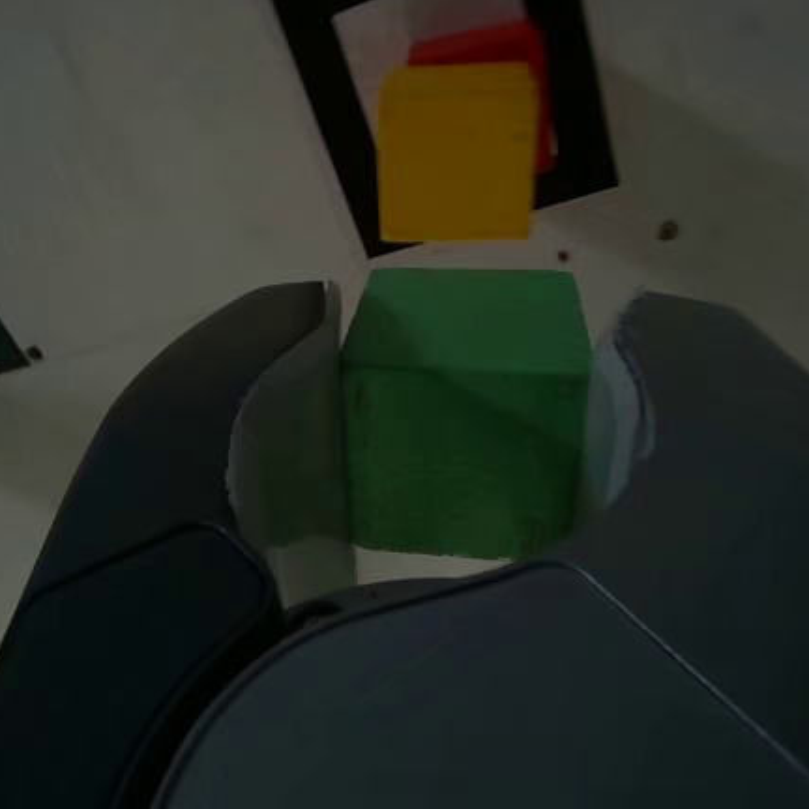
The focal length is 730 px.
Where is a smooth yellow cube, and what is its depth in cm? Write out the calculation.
Location: (454, 124)
Endpoints: (379, 153), (534, 153)
Apparent span = 534 − 379 = 155 px
Physical span ≈ 4.4 cm
Depth = focal length × physical span / apparent span = 730 × 4.4 / 155 = 20.7 cm
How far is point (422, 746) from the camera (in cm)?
5.1
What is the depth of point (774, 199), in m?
0.260
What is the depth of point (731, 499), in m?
0.065
